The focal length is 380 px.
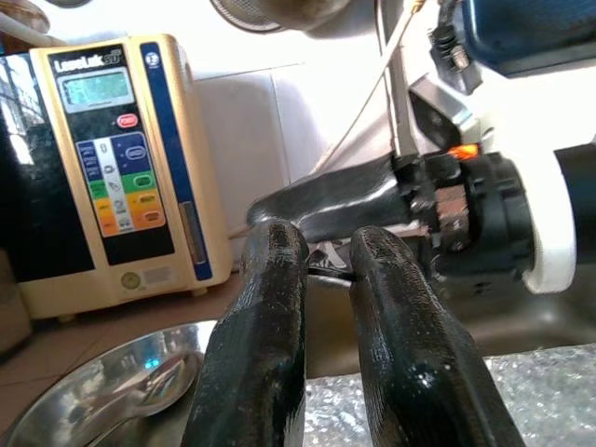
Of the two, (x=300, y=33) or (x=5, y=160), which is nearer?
(x=5, y=160)

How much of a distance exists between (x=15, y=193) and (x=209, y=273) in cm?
20.9

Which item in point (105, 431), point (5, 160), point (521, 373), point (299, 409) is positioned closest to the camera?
point (299, 409)

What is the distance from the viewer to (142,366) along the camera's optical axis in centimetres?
27.7

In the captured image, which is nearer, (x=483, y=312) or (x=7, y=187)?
(x=7, y=187)

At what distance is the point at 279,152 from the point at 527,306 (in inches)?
16.42

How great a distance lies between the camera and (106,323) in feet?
1.329

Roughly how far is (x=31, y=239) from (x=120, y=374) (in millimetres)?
208

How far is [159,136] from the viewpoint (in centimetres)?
38.1

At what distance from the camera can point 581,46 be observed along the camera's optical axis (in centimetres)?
50.7

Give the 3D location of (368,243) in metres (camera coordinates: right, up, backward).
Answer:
(0.016, -0.005, -0.089)

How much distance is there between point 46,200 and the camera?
37.7cm

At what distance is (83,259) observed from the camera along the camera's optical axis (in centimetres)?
38.8

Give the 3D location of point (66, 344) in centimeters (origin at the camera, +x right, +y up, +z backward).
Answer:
(-23.3, -12.1, -37.0)

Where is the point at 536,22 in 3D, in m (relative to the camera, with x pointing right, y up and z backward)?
(0.319, 0.270, -0.501)

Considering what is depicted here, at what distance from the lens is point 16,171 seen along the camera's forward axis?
37.1 centimetres

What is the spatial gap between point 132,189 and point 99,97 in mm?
96

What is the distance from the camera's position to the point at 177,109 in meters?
0.382

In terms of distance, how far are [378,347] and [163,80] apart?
384mm

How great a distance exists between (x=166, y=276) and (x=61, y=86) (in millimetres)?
215

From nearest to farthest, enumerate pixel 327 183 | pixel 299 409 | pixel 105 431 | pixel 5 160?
1. pixel 299 409
2. pixel 327 183
3. pixel 105 431
4. pixel 5 160

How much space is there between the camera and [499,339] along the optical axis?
50.8 cm
